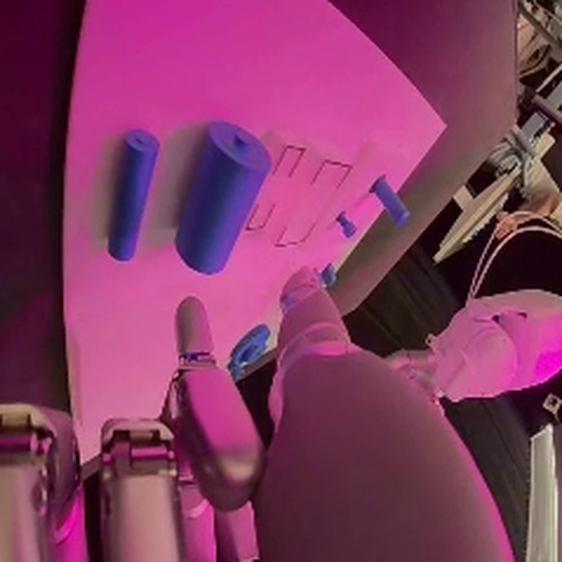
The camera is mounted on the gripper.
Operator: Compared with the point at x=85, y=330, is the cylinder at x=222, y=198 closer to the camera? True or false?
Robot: true
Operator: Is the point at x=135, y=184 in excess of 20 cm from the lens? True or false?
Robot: false
